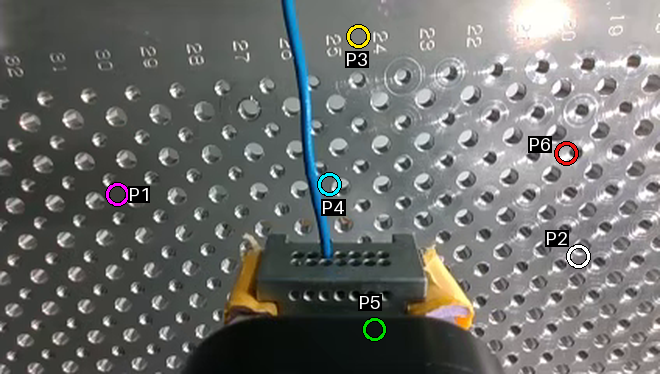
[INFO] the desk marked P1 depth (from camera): 0.228 m
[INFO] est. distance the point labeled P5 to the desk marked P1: 0.191 m
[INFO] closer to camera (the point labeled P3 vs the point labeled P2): the point labeled P3
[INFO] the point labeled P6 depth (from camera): 0.221 m
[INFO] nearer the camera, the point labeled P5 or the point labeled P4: the point labeled P5
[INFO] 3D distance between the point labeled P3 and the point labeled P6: 0.111 m
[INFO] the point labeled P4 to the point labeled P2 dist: 0.134 m
